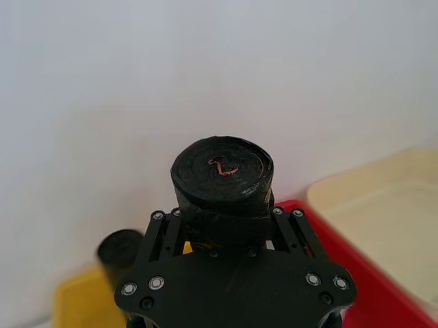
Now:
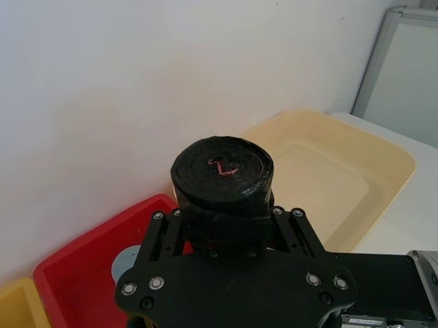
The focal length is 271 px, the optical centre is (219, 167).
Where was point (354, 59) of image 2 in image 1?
out of view
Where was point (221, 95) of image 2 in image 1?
[363, 122]
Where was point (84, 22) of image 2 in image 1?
[291, 50]
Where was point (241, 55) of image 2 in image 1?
[389, 89]
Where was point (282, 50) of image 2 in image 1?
[424, 89]
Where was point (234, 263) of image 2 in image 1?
on the gripper
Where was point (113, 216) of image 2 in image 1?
hidden
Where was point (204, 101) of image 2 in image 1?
[349, 124]
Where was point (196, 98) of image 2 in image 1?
[344, 121]
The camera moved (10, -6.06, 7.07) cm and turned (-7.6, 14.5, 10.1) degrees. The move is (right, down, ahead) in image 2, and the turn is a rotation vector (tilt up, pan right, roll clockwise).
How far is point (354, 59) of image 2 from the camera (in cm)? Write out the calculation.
Match in image 1: out of view, so can't triangulate
Depth ≈ 67.0 cm
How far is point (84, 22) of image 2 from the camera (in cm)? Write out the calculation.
Match in image 1: (291, 50)
Lens distortion: small
Corrected for the turn = (291, 50) rotated by (7.6, -14.5, -10.1) degrees = (198, 3)
Shift in x = 198 - 84 = 114 px
Pixels from centre = 198 - 219 = -21 px
Depth = (focal length * move right - pixels from centre * move ahead) / shift = (271 * 10 - (-21) * 7.07) / 114 = (2710 - (-148.47)) / 114 = 2858.47 / 114 = 25.1 cm
